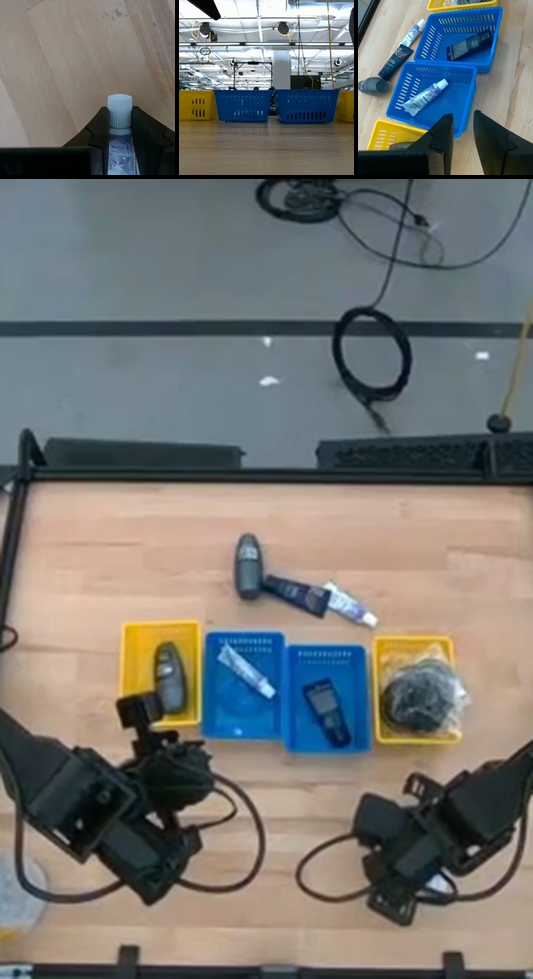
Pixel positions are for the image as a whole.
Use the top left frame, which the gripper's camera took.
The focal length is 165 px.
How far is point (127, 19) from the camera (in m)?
0.103
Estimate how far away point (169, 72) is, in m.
0.102
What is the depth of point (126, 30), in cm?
10.4
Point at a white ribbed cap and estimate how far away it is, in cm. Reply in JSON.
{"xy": [120, 109], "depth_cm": 9.4}
